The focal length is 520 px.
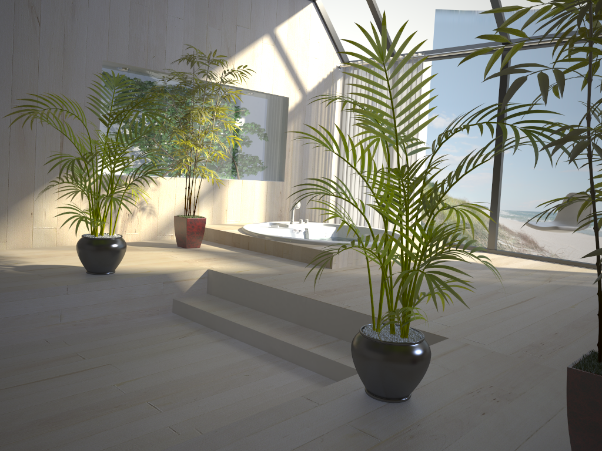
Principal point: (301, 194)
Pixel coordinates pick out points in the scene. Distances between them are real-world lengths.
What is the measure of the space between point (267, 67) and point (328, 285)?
3.14 metres

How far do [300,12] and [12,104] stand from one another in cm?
333

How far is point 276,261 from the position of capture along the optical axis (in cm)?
411

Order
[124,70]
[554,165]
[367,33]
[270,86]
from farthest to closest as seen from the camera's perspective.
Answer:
[554,165], [270,86], [124,70], [367,33]

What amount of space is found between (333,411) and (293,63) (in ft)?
16.2

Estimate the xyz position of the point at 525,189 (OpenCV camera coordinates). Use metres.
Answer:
(6.25, -0.14, 14.46)

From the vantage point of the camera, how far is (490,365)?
2.04m

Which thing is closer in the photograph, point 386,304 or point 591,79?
point 591,79

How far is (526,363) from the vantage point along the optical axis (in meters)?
2.09

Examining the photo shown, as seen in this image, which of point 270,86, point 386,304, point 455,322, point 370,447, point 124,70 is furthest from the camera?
point 270,86

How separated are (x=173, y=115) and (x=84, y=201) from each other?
3.86ft

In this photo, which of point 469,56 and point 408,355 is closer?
point 469,56

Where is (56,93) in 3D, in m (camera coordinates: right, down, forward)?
(-1.94, -0.80, 4.13)

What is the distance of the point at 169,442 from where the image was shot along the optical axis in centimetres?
184

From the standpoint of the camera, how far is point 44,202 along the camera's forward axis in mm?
4129

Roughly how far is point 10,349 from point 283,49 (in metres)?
4.23

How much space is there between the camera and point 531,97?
47.1ft

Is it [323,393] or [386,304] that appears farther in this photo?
[386,304]

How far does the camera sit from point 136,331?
3.02 meters

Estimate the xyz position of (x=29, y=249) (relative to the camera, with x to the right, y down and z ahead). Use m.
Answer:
(-2.08, 0.42, 3.99)

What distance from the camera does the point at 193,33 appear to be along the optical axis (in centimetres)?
499

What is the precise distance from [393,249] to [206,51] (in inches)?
159

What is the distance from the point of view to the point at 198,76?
507 cm
